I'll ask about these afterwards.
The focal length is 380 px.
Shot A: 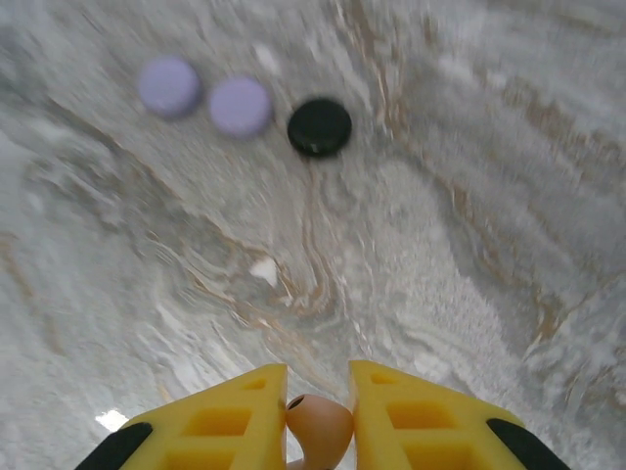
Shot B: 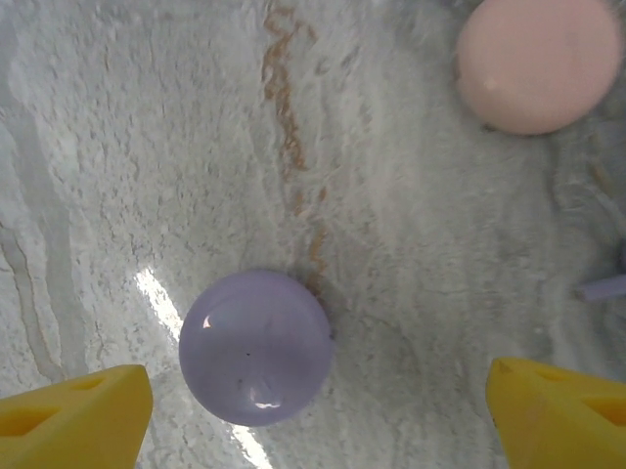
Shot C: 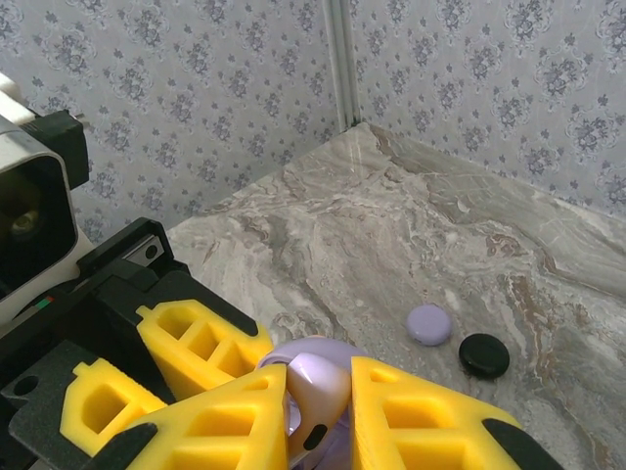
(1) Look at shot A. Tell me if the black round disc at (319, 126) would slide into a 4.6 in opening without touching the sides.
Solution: Yes
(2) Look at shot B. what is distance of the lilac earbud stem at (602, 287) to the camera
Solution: Roughly 5.0 in
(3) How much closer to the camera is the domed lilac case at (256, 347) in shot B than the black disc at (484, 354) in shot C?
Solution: 10.8 in
